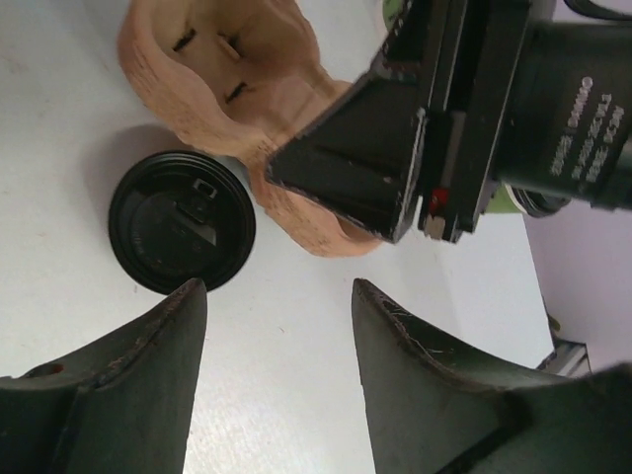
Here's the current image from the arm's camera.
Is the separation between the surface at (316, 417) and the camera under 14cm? no
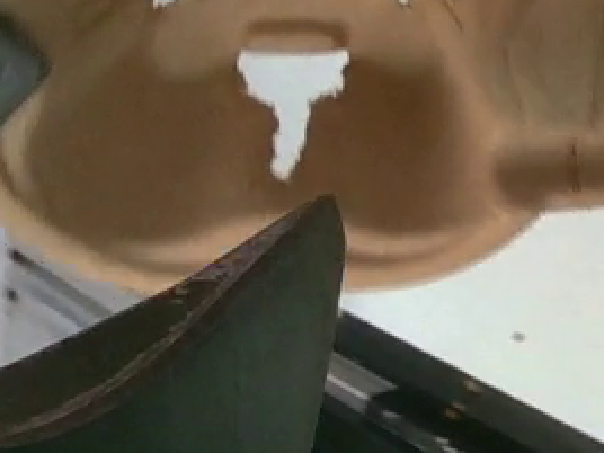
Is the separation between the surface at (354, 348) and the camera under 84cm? yes
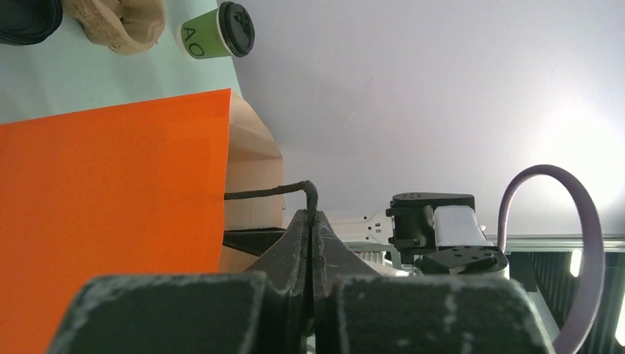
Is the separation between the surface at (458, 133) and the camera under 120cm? yes
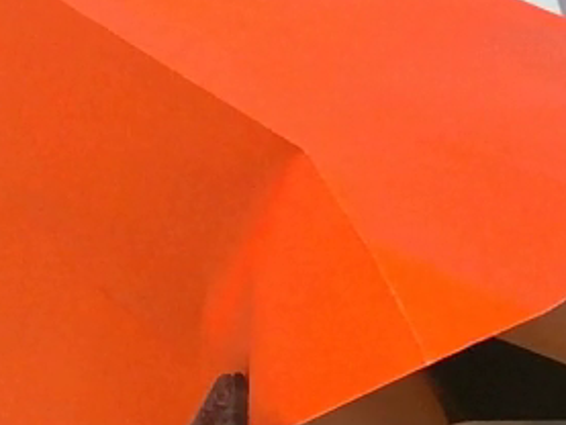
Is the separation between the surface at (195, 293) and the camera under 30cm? yes
